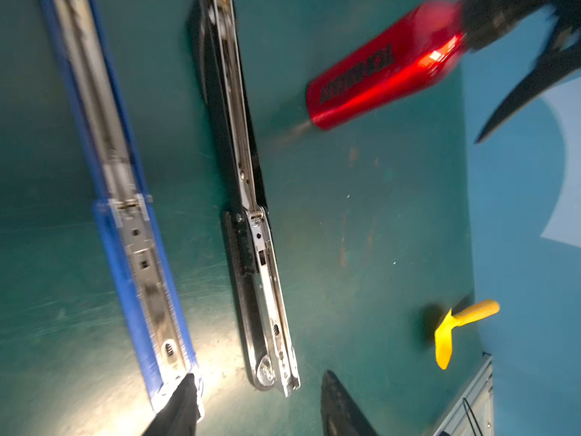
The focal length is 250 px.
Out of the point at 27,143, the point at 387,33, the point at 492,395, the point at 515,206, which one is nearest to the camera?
the point at 27,143

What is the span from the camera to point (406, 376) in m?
0.365

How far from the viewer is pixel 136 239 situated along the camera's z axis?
14.3cm

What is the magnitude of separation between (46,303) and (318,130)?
24.5cm

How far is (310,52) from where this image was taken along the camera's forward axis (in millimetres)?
249

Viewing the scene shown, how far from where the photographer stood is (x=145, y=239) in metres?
0.147

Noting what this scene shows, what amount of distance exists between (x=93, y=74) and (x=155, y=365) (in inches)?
6.64

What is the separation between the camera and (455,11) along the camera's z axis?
17.6 centimetres

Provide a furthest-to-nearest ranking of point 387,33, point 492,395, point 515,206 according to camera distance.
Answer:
point 492,395 > point 515,206 > point 387,33

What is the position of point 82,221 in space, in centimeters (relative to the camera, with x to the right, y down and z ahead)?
(-12.5, 0.2, 13.6)

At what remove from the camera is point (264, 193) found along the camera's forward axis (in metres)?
0.197

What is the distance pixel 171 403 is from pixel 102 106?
149mm

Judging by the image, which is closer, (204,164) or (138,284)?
(138,284)

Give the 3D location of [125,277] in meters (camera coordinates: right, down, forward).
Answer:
(-0.104, 0.035, 0.144)

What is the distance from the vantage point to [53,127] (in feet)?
0.422

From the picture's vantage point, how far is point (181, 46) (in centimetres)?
17.4

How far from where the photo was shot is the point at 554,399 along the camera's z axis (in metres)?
0.494

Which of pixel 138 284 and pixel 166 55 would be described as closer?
pixel 138 284

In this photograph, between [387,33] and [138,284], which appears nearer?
[138,284]

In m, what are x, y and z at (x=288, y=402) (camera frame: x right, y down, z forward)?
(-0.003, 0.166, 0.235)

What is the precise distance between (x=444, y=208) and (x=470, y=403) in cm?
36.7

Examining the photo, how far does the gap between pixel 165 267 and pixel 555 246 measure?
559 mm

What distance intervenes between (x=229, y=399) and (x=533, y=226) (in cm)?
50.9
